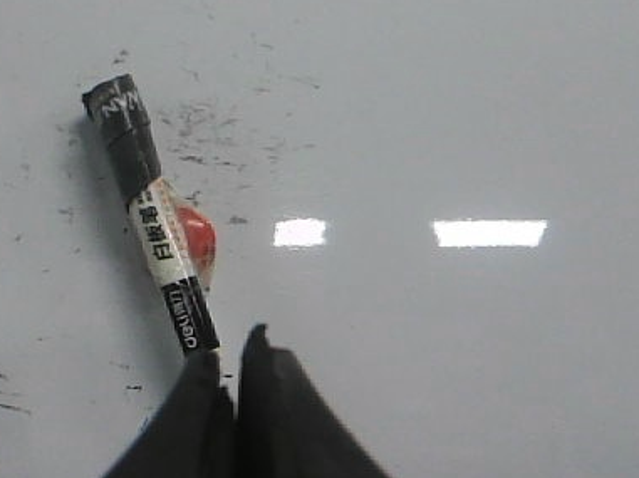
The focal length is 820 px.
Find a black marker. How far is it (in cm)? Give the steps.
Pixel: (114, 108)
Endpoints: (133, 225), (175, 208)
Apparent size = √((175 − 133)² + (225 − 208)²) = 45 px
True size ≈ 1.7 cm
Distance from the camera = focal length × true size / apparent size = 820 × 1.7 / 45 = 31.0 cm
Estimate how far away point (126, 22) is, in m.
0.341
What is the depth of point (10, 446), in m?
0.323
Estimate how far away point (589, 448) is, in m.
0.328
